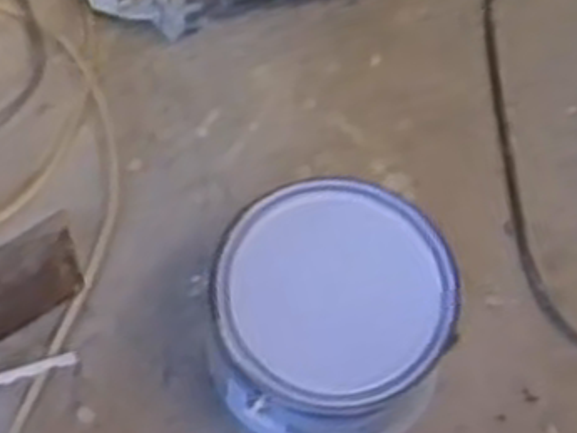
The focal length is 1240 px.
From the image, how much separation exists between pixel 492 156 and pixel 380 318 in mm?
262

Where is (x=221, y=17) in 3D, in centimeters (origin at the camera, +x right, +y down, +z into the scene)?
(-5.5, -16.3, 103.0)

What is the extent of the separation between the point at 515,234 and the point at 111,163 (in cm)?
32.3

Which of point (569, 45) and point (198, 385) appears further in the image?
point (569, 45)

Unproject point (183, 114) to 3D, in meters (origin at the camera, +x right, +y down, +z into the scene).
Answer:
(-0.086, -0.083, 1.019)

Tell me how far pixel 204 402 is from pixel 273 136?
9.02 inches

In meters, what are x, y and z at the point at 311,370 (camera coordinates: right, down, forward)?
(0.015, 0.097, 0.783)

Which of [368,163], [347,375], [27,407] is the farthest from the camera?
[368,163]

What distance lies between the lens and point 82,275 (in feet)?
3.12

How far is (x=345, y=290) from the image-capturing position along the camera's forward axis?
2.601 feet

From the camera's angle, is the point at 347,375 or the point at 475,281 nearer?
the point at 347,375

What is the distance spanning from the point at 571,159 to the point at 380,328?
0.962 ft

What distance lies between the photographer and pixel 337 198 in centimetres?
79.8

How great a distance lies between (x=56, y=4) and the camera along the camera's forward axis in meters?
1.04

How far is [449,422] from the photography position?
36.41 inches

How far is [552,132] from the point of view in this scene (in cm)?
101.4

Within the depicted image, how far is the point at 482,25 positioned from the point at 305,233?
342 millimetres

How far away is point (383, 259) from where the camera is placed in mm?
799

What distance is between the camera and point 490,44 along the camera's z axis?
3.434ft

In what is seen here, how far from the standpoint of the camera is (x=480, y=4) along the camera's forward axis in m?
1.06

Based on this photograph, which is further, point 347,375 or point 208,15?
point 208,15

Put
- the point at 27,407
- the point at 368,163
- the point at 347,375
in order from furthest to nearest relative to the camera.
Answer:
the point at 368,163, the point at 27,407, the point at 347,375

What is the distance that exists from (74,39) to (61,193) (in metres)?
0.13
